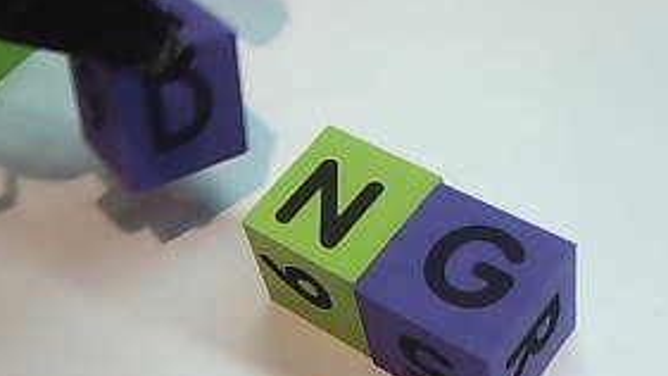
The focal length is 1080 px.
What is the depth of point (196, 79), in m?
0.395
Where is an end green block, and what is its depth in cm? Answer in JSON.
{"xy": [345, 198], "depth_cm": 36.7}
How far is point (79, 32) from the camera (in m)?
0.350
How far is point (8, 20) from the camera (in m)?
0.334
